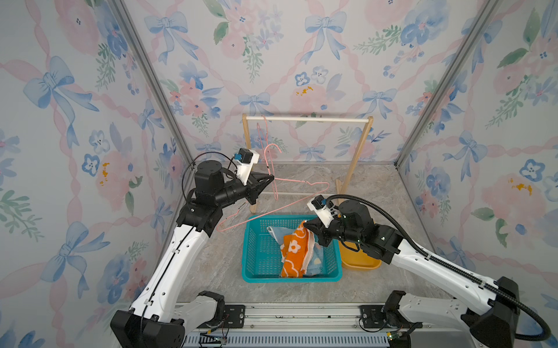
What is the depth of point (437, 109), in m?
0.97
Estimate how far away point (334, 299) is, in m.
0.80
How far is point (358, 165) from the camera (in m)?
1.24
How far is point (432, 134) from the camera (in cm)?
100.2
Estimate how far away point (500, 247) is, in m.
0.67
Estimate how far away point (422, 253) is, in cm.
48.7
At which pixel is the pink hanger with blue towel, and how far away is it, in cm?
(262, 138), 114.3 cm
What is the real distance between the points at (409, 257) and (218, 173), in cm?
47.5
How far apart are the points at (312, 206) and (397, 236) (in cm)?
22.8
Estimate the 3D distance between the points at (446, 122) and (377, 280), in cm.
72.2
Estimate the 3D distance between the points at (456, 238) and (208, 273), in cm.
98.7
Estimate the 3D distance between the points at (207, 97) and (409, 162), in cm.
108.3
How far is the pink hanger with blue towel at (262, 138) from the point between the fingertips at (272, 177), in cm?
53.8
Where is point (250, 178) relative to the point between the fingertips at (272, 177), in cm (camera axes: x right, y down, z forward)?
-5.7, 0.7, -7.1
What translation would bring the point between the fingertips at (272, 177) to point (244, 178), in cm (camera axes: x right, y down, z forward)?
-6.9, 0.7, -8.5
